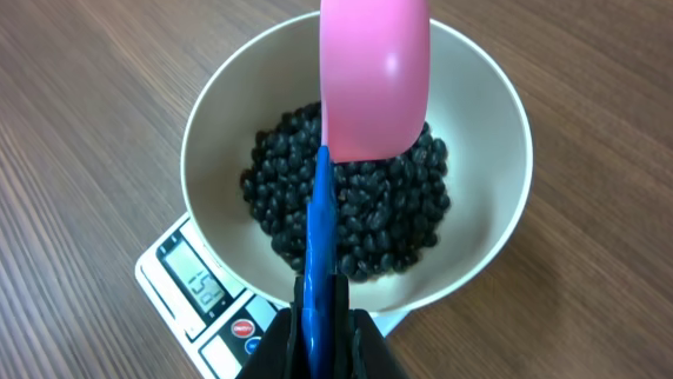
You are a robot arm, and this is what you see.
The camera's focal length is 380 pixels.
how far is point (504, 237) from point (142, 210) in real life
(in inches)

10.2

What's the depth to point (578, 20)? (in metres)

0.321

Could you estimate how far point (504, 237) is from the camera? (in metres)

0.160

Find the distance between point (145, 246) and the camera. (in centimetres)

28.3

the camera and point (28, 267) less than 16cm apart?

no

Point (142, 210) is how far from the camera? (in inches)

11.6

